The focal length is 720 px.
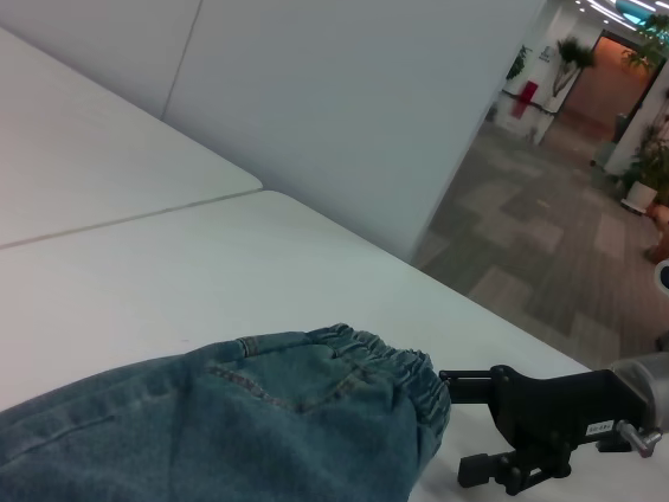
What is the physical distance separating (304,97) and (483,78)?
0.218m

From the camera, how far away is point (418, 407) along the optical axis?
1.494 feet

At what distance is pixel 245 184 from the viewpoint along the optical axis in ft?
2.835

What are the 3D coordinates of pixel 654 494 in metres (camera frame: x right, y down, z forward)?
(0.259, 0.198, 0.594)

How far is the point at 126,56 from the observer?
3.168 ft

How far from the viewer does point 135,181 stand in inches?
28.76

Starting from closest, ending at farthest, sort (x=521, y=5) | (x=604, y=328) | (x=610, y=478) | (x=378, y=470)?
1. (x=378, y=470)
2. (x=610, y=478)
3. (x=521, y=5)
4. (x=604, y=328)

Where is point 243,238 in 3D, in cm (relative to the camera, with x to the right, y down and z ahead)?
(-9.1, -1.2, 71.4)

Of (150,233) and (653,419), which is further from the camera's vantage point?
(150,233)

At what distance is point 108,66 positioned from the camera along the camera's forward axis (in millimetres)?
980

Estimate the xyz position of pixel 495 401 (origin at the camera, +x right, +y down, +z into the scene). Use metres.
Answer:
(0.111, 0.104, 0.501)

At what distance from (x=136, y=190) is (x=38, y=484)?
1.382 feet

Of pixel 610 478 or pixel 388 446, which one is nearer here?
pixel 388 446

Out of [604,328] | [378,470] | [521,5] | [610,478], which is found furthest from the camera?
[604,328]

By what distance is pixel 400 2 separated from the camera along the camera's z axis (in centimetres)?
82.2

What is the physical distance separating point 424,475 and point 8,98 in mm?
607

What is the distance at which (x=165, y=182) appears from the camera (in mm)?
759

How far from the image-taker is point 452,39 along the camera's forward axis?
0.810 meters

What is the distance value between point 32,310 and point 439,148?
0.516 metres

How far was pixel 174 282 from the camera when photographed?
0.578 m

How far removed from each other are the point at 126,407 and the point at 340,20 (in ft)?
1.951

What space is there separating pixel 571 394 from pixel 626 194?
219.67 inches

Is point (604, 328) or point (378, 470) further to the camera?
point (604, 328)
